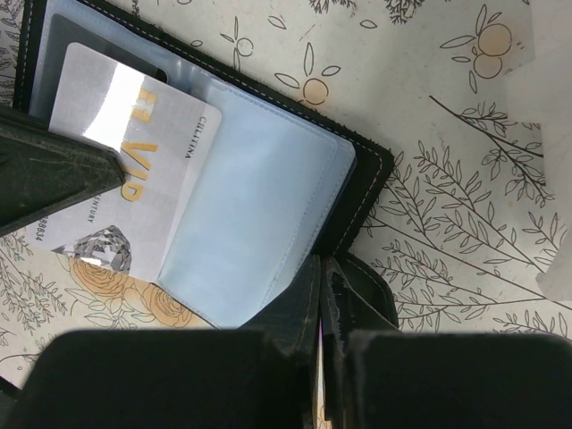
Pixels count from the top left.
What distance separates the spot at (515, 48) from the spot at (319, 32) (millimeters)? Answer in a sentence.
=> It comes to 64 mm.
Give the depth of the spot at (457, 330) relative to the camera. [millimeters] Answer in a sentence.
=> I'd say 142 mm.
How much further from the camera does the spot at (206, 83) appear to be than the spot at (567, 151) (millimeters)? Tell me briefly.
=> 30 mm more distance.
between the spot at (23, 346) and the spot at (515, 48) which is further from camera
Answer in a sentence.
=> The spot at (23, 346) is the more distant one.
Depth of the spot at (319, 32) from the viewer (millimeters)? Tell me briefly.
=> Depth: 134 mm.
